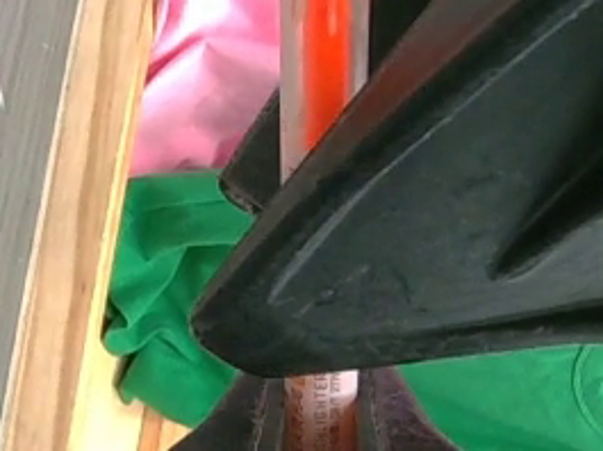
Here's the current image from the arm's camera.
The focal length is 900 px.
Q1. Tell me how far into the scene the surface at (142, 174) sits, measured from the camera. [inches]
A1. Around 24.3 inches.

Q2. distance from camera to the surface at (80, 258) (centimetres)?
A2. It's roughly 58.0 centimetres from the lens.

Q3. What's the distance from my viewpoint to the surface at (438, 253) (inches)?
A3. The depth is 3.8 inches.

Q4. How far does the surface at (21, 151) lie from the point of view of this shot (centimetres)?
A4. I'd estimate 56.2 centimetres.

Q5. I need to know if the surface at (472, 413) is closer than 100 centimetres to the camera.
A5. Yes.

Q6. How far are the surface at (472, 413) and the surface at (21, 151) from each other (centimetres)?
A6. Around 36.5 centimetres.

